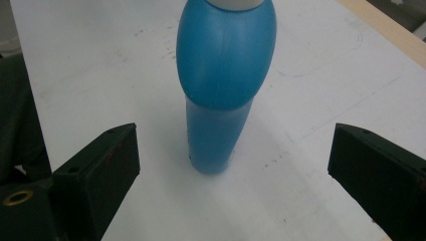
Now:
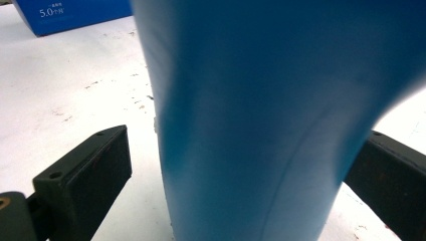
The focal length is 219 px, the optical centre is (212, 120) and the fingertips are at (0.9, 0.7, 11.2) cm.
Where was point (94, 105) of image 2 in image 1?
[142, 52]
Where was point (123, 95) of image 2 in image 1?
[161, 46]
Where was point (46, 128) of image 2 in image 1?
[112, 64]
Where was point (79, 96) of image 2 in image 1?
[131, 42]
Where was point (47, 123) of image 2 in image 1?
[112, 61]
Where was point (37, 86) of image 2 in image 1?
[101, 29]
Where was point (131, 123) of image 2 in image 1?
[164, 72]
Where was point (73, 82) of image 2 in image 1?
[126, 29]
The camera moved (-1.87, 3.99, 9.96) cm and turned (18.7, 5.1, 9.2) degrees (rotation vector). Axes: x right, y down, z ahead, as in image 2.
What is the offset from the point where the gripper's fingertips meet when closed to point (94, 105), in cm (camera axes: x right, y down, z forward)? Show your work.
In image 1: (142, 52)
Lens distortion: small
Corrected for the turn = (142, 52) rotated by (-18.7, -5.1, -9.2) degrees = (119, 138)
Parallax in y = 138 - 105 = 33 px
Pixels from centre = 138 - 120 = 18 px
Depth = (focal length * move down - pixels from centre * move ahead) / parallax = (219 * 3.99 - 18 * 9.96) / 33 = (873.81 - 179.28) / 33 = 694.53 / 33 = 21.0 cm
Right of the camera = (x - centre x) * depth / focal length = (94 - 212) * 21.0 / 219 = -11.3 cm
Down from the camera = (y - centre y) * depth / focal length = (105 - 120) * 21.0 / 219 = -1.4 cm
Offset = (right, down, depth) - fingertips = (-11.3, -1.4, 21.0) - (0.9, 0.7, 11.2) = (-12.2, -2.1, 9.8) cm
Between the fingers? no
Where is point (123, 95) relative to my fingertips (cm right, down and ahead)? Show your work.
In image 1: (161, 46)
Lens distortion: small
Corrected for the turn = (161, 46) rotated by (-18.7, -5.1, -9.2) degrees = (137, 129)
Parallax in y = 129 - 95 = 34 px
Pixels from centre = 129 - 120 = 9 px
Depth = (focal length * move down - pixels from centre * move ahead) / parallax = (219 * 3.99 - 9 * 9.96) / 34 = (873.81 - 89.64) / 34 = 784.17 / 34 = 23.1 cm
Right of the camera = (x - centre x) * depth / focal length = (123 - 212) * 23.1 / 219 = -9.4 cm
Down from the camera = (y - centre y) * depth / focal length = (95 - 120) * 23.1 / 219 = -2.6 cm
Offset = (right, down, depth) - fingertips = (-9.4, -2.6, 23.1) - (0.9, 0.7, 11.2) = (-10.3, -3.3, 11.9) cm
Between the fingers? no
